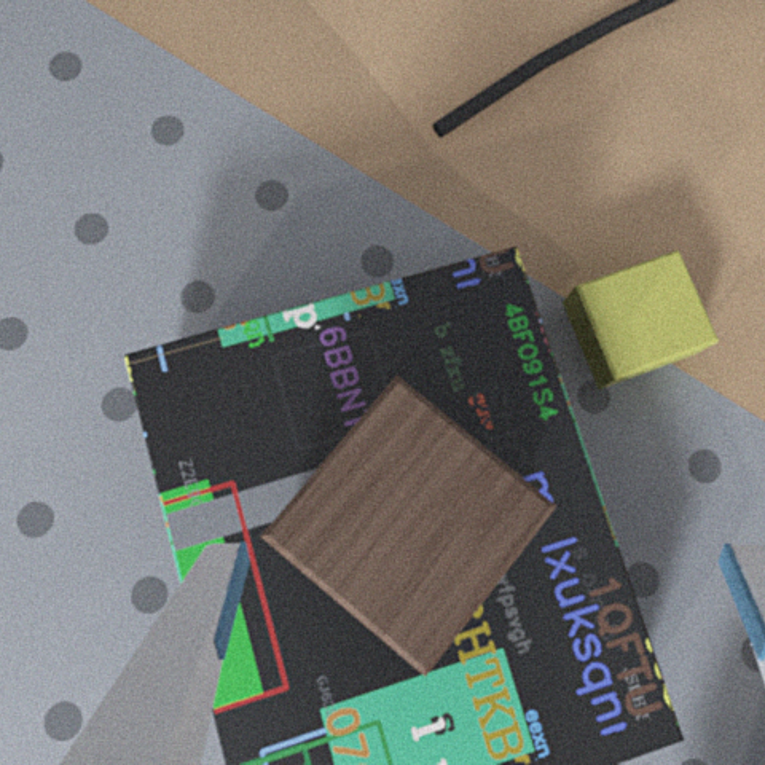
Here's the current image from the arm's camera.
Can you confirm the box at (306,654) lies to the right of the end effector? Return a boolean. False
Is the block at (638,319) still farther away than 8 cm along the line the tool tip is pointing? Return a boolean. True
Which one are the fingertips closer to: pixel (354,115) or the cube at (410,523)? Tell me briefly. That would be the cube at (410,523).
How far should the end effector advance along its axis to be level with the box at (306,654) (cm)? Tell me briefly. Roughly 2.9 cm ahead of the tips.
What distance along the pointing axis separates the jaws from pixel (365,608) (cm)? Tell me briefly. 1.0 cm from the fingertips.
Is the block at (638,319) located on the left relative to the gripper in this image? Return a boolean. False
